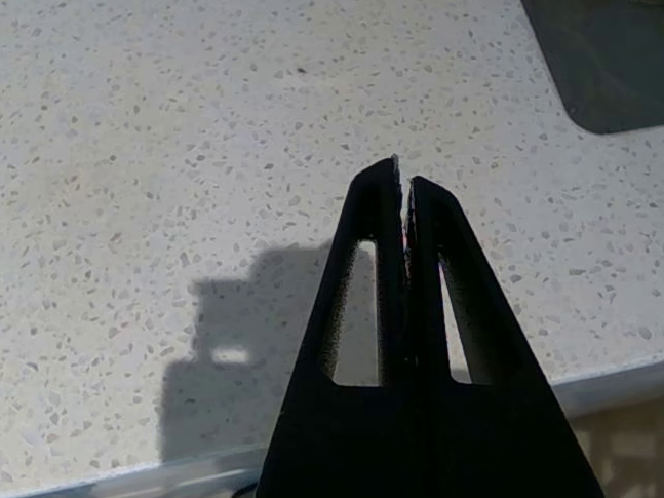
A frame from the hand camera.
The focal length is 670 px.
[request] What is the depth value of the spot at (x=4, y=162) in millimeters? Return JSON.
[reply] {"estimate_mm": 293}
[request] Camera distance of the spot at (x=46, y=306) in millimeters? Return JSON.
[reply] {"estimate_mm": 270}
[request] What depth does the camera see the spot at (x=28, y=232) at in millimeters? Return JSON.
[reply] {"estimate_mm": 281}
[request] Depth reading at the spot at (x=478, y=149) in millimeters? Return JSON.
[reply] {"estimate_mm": 298}
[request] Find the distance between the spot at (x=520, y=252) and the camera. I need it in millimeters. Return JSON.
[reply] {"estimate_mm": 280}
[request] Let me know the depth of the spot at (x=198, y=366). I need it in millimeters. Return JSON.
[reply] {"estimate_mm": 262}
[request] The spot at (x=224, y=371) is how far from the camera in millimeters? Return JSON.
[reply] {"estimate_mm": 262}
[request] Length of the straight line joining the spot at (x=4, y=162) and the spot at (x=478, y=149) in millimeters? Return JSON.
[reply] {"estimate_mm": 210}
